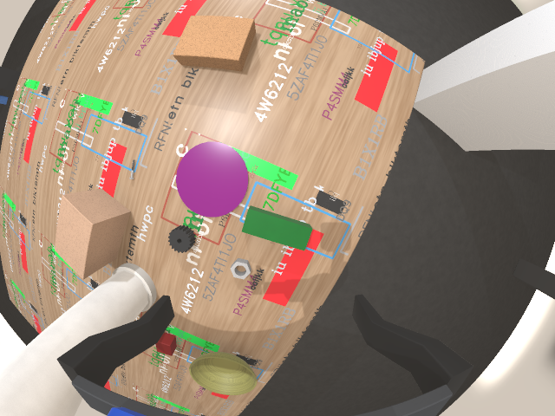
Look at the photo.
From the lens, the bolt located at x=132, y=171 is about 28.0 cm away.
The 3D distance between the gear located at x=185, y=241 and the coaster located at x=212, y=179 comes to 9.3 cm.
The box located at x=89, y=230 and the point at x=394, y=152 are 43.4 cm apart.
